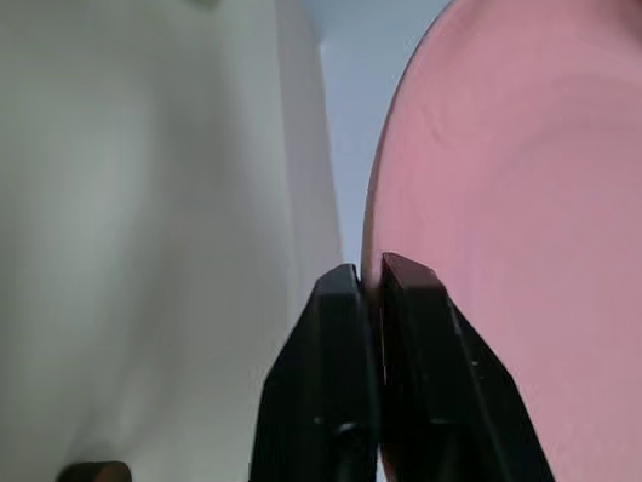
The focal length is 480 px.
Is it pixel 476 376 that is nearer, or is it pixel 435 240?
pixel 476 376

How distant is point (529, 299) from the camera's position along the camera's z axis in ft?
0.42

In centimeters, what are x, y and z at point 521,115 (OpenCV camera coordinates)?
(5.9, -3.7, 14.0)

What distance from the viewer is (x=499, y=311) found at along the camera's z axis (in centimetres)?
12.4

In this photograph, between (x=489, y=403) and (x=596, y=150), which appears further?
(x=596, y=150)

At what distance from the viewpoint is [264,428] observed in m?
0.06

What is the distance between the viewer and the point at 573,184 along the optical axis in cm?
14.6

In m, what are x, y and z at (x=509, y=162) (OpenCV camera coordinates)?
(0.054, -0.023, 0.138)

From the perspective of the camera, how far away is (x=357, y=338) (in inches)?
2.74

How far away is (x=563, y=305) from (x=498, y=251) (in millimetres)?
25

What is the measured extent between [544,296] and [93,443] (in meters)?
0.20

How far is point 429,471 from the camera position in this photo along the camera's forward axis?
0.06 m

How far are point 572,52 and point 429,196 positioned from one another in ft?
0.24

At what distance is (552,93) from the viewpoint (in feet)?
0.48

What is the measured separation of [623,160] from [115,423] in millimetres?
237

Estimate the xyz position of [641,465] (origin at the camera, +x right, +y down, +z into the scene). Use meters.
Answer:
(0.086, 0.061, 0.126)

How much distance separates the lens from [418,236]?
0.371 feet

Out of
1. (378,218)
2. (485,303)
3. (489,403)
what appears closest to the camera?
(489,403)

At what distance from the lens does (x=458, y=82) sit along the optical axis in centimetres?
12.1

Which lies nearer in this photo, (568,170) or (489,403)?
(489,403)

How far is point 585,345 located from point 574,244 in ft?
0.10

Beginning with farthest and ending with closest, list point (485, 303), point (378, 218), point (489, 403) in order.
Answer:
point (485, 303) → point (378, 218) → point (489, 403)
